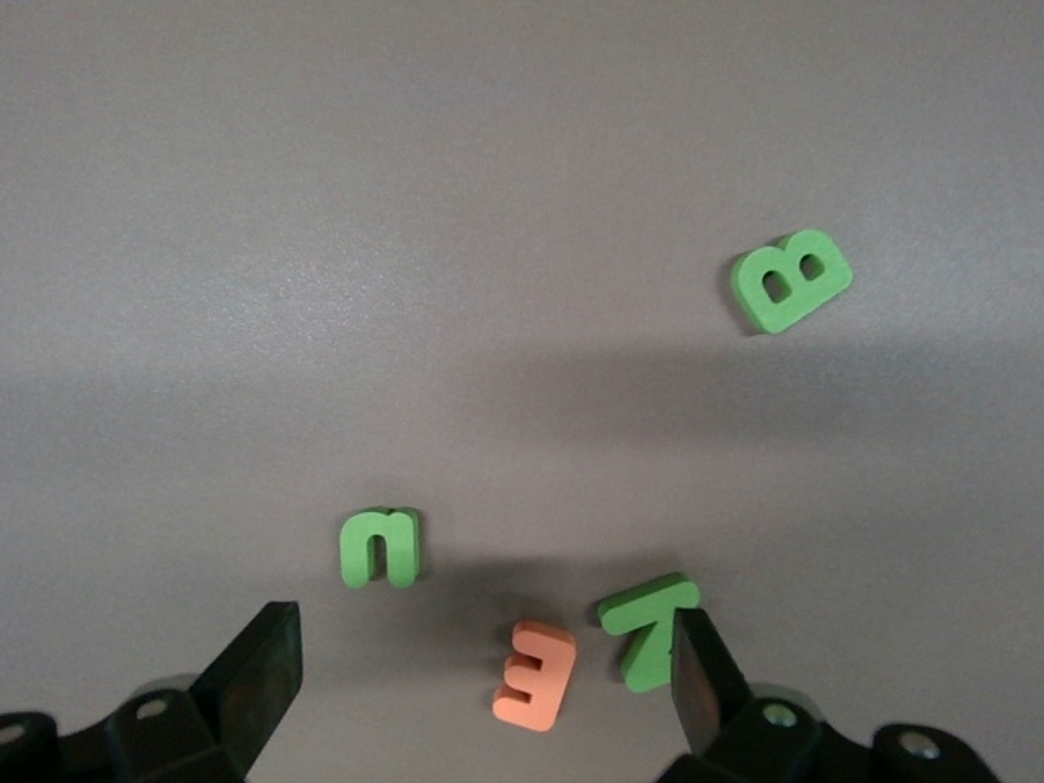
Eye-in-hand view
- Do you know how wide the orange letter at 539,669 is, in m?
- 0.020m
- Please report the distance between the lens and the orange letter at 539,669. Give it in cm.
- 20.1cm
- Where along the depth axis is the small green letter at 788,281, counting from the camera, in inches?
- 7.4in
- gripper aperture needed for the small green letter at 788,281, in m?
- 0.023m
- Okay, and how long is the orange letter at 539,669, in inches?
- 1.3in
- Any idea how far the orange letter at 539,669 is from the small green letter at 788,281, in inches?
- 5.6in
